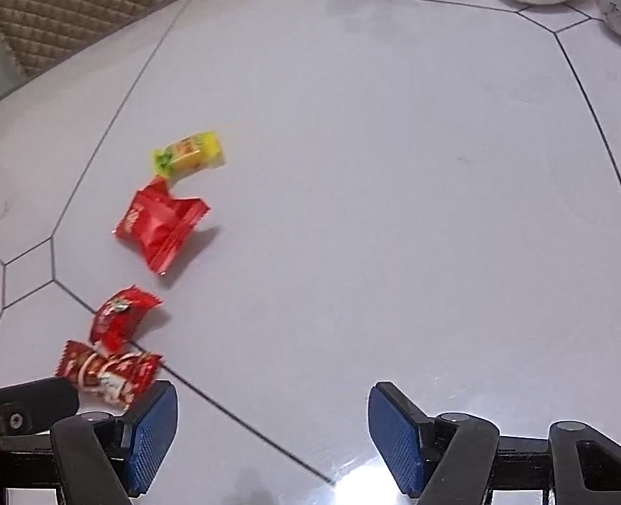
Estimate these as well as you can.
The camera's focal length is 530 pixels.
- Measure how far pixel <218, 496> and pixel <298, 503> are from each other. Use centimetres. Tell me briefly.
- The 3D distance between pixel <218, 496> and pixel <298, 503> comes to 3.6 centimeters.
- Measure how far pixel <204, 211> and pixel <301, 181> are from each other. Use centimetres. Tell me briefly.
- The 3D distance between pixel <204, 211> and pixel <301, 181> comes to 6.1 centimeters.
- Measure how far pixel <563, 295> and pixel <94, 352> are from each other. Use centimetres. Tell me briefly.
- The 3D distance between pixel <563, 295> and pixel <94, 352> comes to 23.3 centimeters.
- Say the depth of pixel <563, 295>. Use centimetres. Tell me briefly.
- In camera coordinates, pixel <563, 295> has a depth of 22.3 centimeters.
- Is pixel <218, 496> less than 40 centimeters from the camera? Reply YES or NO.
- YES.
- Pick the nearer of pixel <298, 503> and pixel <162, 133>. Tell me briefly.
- Comparing pixel <298, 503> and pixel <162, 133>, the smaller distance from the camera belongs to pixel <298, 503>.
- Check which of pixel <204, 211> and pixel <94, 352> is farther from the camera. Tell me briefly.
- For pixel <204, 211> versus pixel <94, 352>, the deeper object is pixel <204, 211>.
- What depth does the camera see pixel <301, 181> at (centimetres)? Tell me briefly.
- Pixel <301, 181> sits 31.5 centimeters from the camera.
